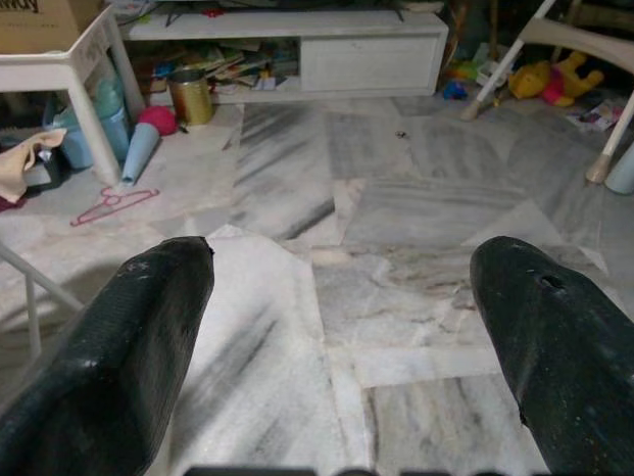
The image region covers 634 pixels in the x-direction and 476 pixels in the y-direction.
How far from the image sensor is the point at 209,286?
10.2cm

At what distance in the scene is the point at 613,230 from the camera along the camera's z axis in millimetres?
1145

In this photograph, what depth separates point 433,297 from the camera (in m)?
0.974

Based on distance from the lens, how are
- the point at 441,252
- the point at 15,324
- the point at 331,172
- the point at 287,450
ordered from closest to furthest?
the point at 287,450
the point at 15,324
the point at 441,252
the point at 331,172

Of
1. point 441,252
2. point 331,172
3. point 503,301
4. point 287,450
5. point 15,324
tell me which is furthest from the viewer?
point 331,172

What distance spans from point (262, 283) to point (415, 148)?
745mm

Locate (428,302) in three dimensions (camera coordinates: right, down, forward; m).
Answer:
(0.257, 0.151, 0.965)

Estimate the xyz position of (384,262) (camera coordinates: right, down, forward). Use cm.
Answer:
(16.8, 6.1, 104.9)

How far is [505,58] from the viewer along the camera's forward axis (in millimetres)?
1448

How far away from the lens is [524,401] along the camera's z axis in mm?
77

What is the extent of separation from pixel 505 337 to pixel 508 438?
32.47 inches

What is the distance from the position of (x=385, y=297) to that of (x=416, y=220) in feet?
0.950

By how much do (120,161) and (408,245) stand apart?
923 millimetres

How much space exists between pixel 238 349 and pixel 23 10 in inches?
39.97

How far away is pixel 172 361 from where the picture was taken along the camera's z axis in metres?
0.075

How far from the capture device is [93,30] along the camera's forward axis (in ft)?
3.790

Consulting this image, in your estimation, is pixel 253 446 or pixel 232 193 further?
pixel 232 193

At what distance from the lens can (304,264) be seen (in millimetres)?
1040

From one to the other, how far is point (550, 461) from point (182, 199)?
122.8cm

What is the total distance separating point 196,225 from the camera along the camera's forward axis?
1.133 metres

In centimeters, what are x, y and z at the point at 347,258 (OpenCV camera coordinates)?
(7.6, 5.4, 105.6)

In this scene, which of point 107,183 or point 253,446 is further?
point 107,183

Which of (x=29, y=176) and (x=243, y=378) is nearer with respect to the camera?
(x=243, y=378)
